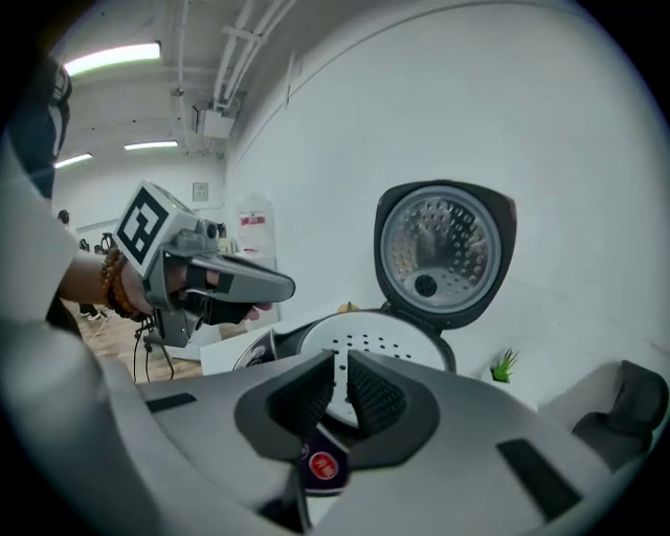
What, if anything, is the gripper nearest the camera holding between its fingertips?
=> It doesn't appear to be holding anything between its fingertips.
In three-dimensional space, how far apart are the lid at [445, 250] and the spot at [403, 131]?
=> roughly 46.7 cm
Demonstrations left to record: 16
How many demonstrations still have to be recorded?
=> There are 16 demonstrations left to record.
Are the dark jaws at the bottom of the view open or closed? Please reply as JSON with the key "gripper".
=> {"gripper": "open"}
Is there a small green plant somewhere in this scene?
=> Yes, there is a small green plant on the right side.
